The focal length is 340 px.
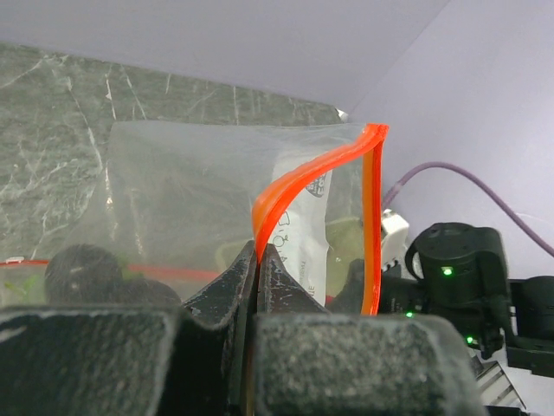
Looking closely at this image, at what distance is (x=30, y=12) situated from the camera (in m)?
0.506

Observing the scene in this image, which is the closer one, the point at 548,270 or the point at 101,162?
the point at 101,162

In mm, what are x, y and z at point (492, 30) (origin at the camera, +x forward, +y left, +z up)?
(682, -441, 365)

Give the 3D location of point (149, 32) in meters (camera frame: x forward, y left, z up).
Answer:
(0.594, 0.225, 0.315)

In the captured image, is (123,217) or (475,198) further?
(475,198)

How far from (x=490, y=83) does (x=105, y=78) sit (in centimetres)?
74.6

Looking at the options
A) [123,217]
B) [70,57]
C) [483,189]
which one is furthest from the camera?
[483,189]

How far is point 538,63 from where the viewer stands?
24.57 inches

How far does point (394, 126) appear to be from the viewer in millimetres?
872

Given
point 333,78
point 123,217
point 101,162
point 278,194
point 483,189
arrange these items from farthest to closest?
point 333,78
point 483,189
point 101,162
point 123,217
point 278,194

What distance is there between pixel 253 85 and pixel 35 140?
1.555 feet

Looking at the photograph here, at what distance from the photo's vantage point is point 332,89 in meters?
0.894

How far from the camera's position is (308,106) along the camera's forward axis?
2.921ft

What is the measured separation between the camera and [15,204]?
1.322 feet

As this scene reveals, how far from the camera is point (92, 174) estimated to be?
0.475m

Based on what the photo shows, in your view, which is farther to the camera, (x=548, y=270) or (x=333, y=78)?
(x=333, y=78)

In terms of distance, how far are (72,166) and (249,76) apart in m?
0.444

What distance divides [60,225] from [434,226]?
0.432 meters

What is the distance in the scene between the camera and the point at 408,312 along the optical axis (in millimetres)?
360

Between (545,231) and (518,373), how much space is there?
0.296 meters

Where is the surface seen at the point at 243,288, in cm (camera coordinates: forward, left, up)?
(9.6, 0.9, -2.2)

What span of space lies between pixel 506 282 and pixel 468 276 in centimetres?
3.1

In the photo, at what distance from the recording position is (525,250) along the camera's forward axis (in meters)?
0.651
